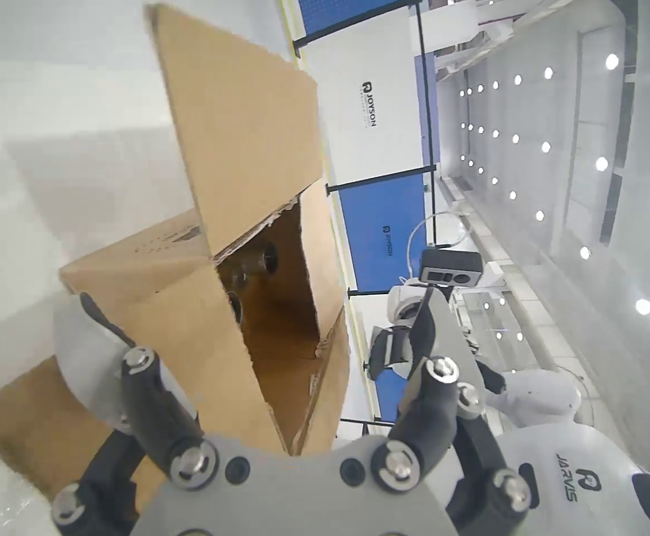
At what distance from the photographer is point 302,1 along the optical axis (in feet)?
7.695

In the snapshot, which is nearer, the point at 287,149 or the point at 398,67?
the point at 287,149

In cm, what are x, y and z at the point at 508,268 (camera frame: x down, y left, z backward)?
(1.6, -437.4, -674.1)

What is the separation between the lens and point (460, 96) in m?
6.795

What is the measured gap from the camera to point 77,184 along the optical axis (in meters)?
0.216

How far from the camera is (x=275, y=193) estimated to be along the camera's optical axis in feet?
0.770

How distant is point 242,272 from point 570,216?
7.278 metres

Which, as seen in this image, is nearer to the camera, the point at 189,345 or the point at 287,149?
the point at 189,345

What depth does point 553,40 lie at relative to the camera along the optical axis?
513.3 cm

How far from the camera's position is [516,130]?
6443 mm

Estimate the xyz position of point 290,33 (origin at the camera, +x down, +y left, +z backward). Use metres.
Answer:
(-2.179, 0.313, -2.477)

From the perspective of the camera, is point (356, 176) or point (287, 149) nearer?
point (287, 149)

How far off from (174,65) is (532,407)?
73.4 centimetres

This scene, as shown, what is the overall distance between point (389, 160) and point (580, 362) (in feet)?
19.149

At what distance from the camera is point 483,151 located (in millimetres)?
7221

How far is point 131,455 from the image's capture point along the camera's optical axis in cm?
7.1

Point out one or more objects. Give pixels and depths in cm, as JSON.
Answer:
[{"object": "box", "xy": [245, 120], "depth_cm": 17.3}]

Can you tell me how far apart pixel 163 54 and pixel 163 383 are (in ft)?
0.419
